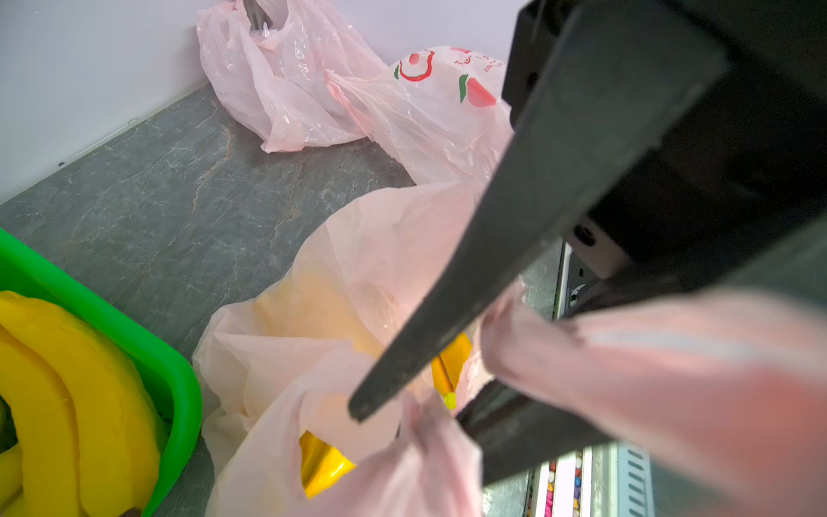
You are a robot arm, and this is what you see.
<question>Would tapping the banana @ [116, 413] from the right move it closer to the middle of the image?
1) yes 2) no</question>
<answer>2)</answer>
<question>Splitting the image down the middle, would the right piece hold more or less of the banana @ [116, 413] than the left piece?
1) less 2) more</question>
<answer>1)</answer>
